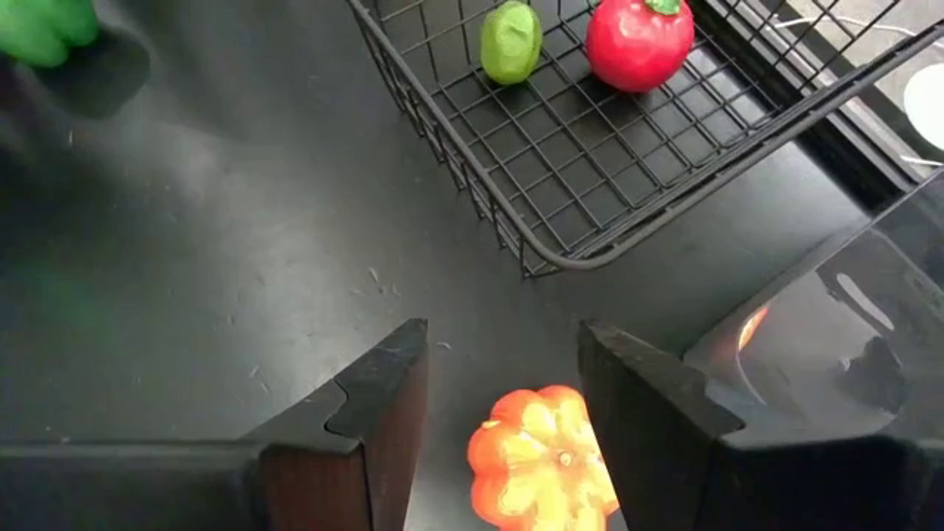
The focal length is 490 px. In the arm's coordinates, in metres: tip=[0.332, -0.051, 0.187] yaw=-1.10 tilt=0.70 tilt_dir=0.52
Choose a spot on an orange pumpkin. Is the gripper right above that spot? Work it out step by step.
Orange pumpkin: at (542, 488)
Spot straight below the gripper: (500, 396)
Offset right in the picture ≈ 0.018 m
Offset up in the picture ≈ -0.043 m
Picture right, in the arm's axes = (cos(yaw), sin(yaw)) = (cos(-1.10), sin(-1.10)) = (0.454, -0.891)
Picture up, in the arm's axes = (-sin(yaw), cos(yaw)) = (0.891, 0.454)
Move = offset right · picture right + offset up · picture up = 0.018 · (0.454, -0.891) + (-0.043) · (0.891, 0.454) = (-0.030, -0.036) m
Goal = tip + move = (0.332, -0.051) + (-0.030, -0.036) = (0.302, -0.087) m
Distance to move = √((-0.030)² + (-0.036)²) = 0.047 m
Lined up (within 0.02 m)? 0.047 ≥ 0.02, so no
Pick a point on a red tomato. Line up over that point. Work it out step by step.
Red tomato: at (640, 31)
Spot straight below the gripper: (500, 396)
Offset right in the picture ≈ 0.091 m
Offset up in the picture ≈ 0.221 m
Picture right, in the arm's axes = (cos(yaw), sin(yaw)) = (cos(-1.10), sin(-1.10)) = (0.454, -0.891)
Picture up, in the arm's axes = (-sin(yaw), cos(yaw)) = (0.891, 0.454)
Move = offset right · picture right + offset up · picture up = 0.091 · (0.454, -0.891) + 0.221 · (0.891, 0.454) = (0.238, 0.019) m
Goal = tip + move = (0.332, -0.051) + (0.238, 0.019) = (0.570, -0.032) m
Distance to move = √(0.238² + 0.019²) = 0.239 m
Lined up already (within 0.02 m)? 0.239 ≥ 0.02, so no
